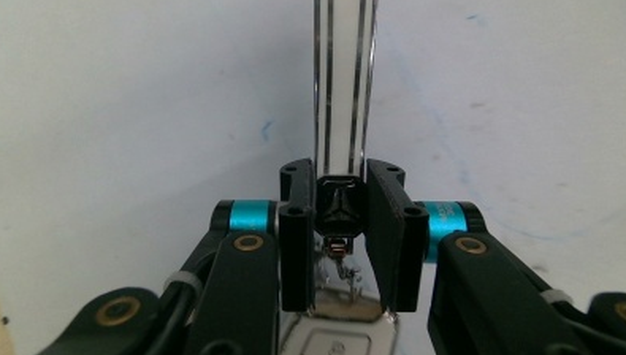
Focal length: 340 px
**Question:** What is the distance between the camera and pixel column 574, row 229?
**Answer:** about 13.5 cm

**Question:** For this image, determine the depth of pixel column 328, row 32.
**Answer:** about 8.4 cm

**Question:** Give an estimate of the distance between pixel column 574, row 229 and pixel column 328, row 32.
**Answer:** about 12.4 cm

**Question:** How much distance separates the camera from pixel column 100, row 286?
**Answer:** about 13.0 cm

